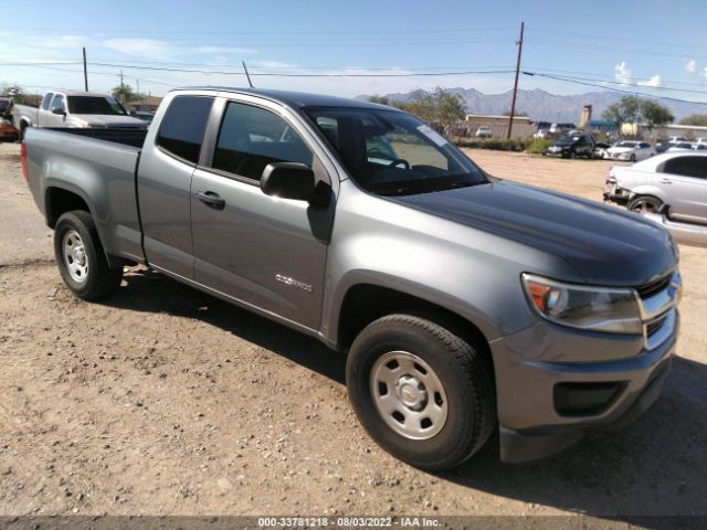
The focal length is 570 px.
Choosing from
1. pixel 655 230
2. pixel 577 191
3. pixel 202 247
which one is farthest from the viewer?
pixel 577 191

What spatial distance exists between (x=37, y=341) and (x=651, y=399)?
13.3ft

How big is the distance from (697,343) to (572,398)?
2.94m

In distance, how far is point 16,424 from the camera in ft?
10.4

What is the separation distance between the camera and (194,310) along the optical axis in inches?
197

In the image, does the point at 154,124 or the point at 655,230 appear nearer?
the point at 655,230

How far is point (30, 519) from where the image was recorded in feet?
8.13

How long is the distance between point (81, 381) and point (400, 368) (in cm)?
214

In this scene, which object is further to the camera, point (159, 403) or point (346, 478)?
point (159, 403)

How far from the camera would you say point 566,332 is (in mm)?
2418

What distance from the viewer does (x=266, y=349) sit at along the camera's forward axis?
168 inches

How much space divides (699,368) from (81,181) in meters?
5.03

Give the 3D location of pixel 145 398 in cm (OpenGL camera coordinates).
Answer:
(-128, -82, -351)

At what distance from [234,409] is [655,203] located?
9.47 meters

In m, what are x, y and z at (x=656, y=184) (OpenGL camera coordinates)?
(5.48, 1.45, -10.33)

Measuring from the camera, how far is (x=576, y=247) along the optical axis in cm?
260

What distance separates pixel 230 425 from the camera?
10.7 feet

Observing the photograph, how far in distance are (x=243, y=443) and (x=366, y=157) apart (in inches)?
70.5

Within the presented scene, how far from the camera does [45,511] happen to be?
8.29 feet

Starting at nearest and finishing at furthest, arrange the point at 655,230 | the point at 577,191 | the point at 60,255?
the point at 655,230 < the point at 60,255 < the point at 577,191

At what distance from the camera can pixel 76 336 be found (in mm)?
4324

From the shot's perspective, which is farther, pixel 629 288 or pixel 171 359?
pixel 171 359

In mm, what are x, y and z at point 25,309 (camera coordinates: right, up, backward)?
(-2743, -375, -4789)
